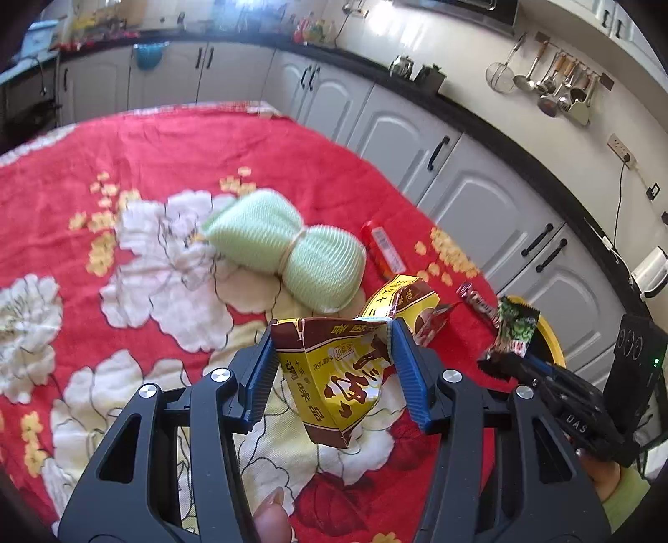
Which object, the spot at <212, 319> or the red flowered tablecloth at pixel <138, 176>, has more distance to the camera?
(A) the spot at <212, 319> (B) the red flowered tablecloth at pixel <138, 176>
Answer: B
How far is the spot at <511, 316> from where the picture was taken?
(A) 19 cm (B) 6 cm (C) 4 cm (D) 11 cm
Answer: A
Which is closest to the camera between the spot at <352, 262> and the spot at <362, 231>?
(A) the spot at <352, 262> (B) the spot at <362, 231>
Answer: A
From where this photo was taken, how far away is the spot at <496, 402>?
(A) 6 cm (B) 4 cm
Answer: A
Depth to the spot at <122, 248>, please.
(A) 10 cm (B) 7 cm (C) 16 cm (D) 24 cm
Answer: C
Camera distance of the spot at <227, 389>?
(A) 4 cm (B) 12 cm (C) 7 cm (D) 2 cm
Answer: C
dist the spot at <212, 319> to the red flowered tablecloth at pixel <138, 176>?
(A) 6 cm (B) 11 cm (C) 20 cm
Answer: C
